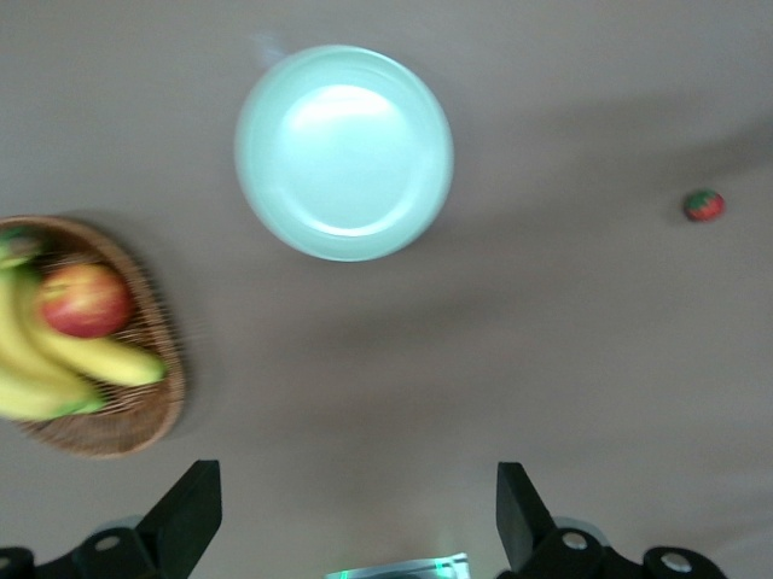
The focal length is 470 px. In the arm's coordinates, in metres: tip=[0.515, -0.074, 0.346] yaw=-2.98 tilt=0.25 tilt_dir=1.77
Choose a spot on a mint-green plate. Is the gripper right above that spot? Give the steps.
Mint-green plate: at (344, 151)
Where the gripper would land: (376, 248)
Gap right in the image ~ -0.029 m
Gap up in the image ~ 0.095 m
Image right, in the arm's axes = (cos(yaw), sin(yaw)) = (cos(-2.98), sin(-2.98)) = (-0.987, -0.161)
Image up, in the arm's axes = (-sin(yaw), cos(yaw)) = (0.161, -0.987)
Move = gap right * image right + gap up * image up = -0.029 * (-0.987, -0.161) + 0.095 * (0.161, -0.987) = (0.044, -0.089) m
Target = tip + move = (0.515, -0.074) + (0.044, -0.089) = (0.559, -0.163) m
Distance to move = sqrt(0.044**2 + (-0.089)**2) = 0.099 m
Lined up (within 0.02 m)? 0.099 >= 0.02, so no
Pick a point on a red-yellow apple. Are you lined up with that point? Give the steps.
Red-yellow apple: at (83, 299)
Where the gripper would land: (376, 248)
Gap right in the image ~ -0.283 m
Gap up in the image ~ -0.036 m
Image right, in the arm's axes = (cos(yaw), sin(yaw)) = (cos(-2.98), sin(-2.98)) = (-0.987, -0.161)
Image up, in the arm's axes = (-sin(yaw), cos(yaw)) = (0.161, -0.987)
Move = gap right * image right + gap up * image up = -0.283 * (-0.987, -0.161) + (-0.036) * (0.161, -0.987) = (0.274, 0.081) m
Target = tip + move = (0.515, -0.074) + (0.274, 0.081) = (0.789, 0.007) m
Distance to move = sqrt(0.274**2 + 0.081**2) = 0.286 m
Lined up (within 0.02 m)? 0.286 >= 0.02, so no
